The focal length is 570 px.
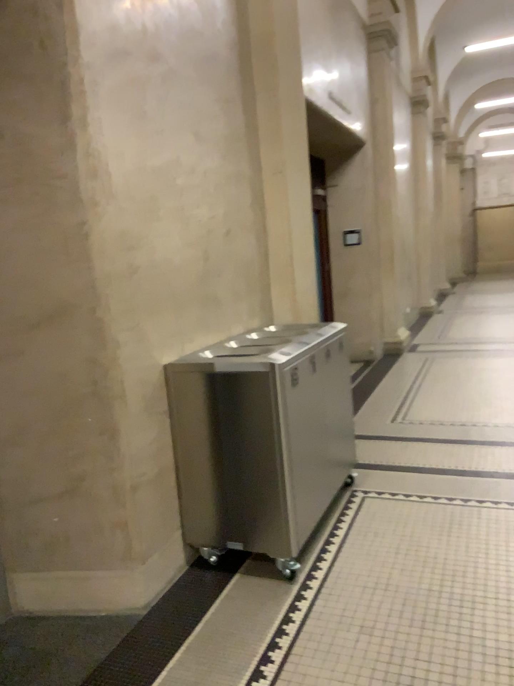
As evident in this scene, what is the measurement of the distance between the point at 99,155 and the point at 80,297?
22.2 inches

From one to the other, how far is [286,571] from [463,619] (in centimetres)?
78

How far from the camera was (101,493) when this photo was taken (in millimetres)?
2408

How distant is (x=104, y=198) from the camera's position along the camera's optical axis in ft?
7.51

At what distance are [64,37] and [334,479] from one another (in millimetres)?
2474

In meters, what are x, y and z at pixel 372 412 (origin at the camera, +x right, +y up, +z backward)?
(0.98, -0.62, -4.95)

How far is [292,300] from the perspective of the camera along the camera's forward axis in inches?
159

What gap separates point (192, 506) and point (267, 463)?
0.53 metres

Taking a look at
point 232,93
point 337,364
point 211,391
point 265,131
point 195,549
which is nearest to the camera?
point 211,391

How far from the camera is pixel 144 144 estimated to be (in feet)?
8.40

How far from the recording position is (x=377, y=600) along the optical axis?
2.38 meters

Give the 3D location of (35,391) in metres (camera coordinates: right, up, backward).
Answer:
(-0.92, -0.21, -2.37)

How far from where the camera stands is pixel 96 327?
7.50 ft

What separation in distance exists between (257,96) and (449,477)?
8.85 ft

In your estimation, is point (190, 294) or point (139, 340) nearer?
point (139, 340)

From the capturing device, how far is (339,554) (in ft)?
9.04

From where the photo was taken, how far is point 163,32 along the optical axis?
107 inches

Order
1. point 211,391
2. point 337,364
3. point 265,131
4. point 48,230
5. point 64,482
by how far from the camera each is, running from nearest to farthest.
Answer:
point 48,230 → point 64,482 → point 211,391 → point 337,364 → point 265,131

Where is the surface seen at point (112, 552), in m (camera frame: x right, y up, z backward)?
(-0.62, -0.90, -2.45)

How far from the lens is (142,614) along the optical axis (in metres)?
2.43

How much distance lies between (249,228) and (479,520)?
2154mm

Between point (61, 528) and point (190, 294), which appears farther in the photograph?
point (190, 294)

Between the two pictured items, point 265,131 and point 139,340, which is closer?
point 139,340
